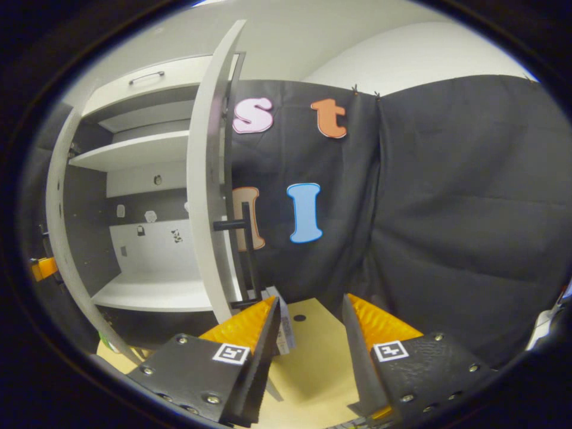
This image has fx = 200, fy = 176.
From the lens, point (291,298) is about 99.3 centimeters away.
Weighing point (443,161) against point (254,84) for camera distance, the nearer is point (443,161).
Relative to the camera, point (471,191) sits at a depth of 48.8 centimeters.
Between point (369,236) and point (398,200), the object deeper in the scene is point (369,236).
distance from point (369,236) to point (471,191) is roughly 67.6 centimeters
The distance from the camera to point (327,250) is 100.5 centimeters.
